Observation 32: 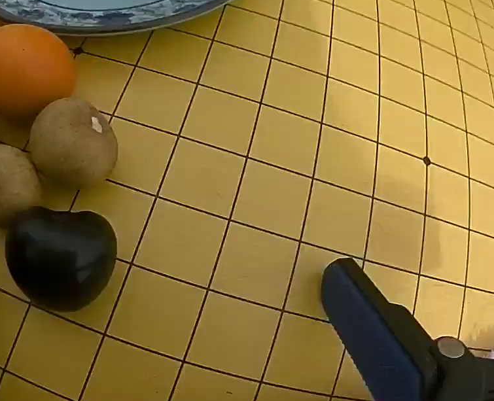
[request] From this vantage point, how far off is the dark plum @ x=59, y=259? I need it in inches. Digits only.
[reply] 3.5
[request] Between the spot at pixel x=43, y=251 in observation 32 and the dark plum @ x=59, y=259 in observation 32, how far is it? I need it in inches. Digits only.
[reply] 0.2
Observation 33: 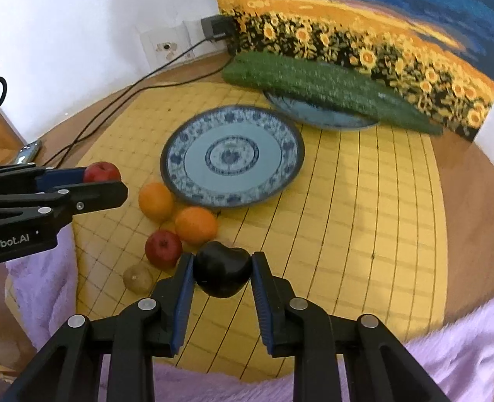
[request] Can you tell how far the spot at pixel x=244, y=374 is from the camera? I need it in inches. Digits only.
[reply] 5.4
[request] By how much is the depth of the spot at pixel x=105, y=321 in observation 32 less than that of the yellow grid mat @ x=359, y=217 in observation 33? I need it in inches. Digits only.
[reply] 3.6
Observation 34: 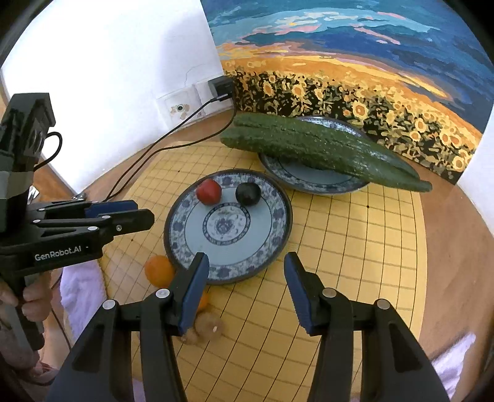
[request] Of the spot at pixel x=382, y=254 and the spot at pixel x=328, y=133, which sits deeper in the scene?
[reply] spot at pixel x=328, y=133
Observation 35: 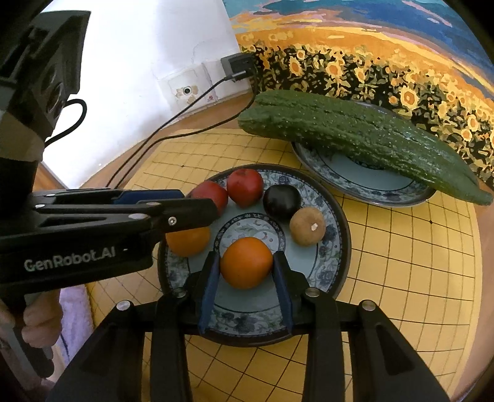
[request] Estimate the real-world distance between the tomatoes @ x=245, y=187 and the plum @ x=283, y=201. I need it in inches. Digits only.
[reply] 1.2
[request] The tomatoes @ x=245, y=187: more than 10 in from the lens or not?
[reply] Nope.
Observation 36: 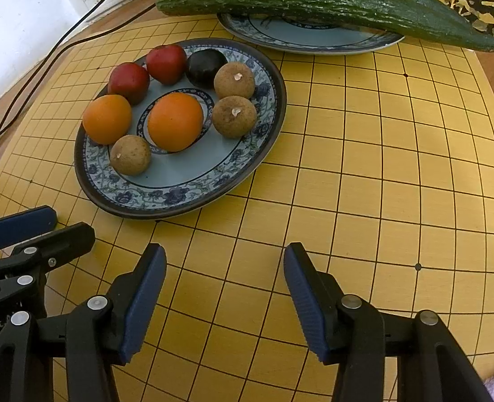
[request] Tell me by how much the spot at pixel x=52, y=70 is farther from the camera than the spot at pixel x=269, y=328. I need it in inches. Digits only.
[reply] 5.6
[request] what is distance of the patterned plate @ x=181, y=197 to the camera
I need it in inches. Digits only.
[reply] 5.6
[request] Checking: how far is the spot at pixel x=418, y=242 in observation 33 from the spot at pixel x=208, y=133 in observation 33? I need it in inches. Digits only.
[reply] 10.0
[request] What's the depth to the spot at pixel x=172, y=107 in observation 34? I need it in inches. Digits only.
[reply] 13.9
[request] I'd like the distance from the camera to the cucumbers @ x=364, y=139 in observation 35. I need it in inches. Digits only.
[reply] 4.6
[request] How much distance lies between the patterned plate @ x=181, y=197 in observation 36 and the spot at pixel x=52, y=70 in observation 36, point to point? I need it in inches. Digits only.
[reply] 11.6
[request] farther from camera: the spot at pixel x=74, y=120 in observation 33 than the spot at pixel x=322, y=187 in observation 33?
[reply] Yep.
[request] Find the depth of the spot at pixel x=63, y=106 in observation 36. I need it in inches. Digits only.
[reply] 8.5
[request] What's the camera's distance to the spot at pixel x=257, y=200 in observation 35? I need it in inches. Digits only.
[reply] 6.1
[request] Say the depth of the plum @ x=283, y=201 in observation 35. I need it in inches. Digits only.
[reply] 5.2
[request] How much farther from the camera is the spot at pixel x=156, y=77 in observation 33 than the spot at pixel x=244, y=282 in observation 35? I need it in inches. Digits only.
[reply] 11.4
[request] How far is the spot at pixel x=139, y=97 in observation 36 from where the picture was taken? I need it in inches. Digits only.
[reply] 6.9
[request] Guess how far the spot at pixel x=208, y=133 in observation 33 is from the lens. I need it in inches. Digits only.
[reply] 10.5
